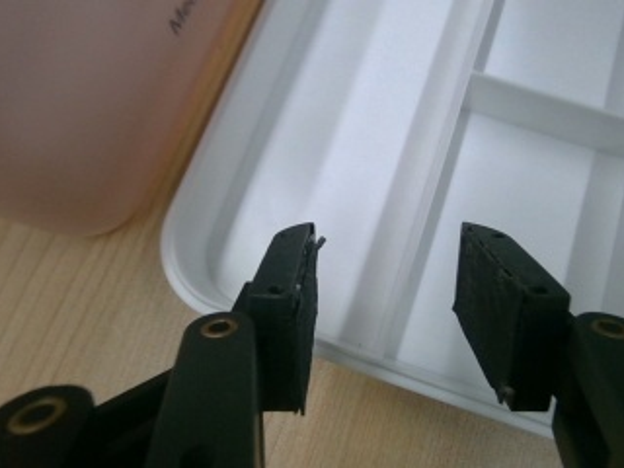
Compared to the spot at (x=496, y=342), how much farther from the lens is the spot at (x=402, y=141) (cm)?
9.1
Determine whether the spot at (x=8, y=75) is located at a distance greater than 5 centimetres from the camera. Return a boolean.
True
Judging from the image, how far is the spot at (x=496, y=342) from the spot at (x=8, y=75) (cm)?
12.1
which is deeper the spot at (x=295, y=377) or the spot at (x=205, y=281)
spot at (x=205, y=281)
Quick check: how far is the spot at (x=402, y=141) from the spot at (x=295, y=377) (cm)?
12.0
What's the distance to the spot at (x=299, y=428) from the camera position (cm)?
14.9
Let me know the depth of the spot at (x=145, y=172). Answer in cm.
16.4
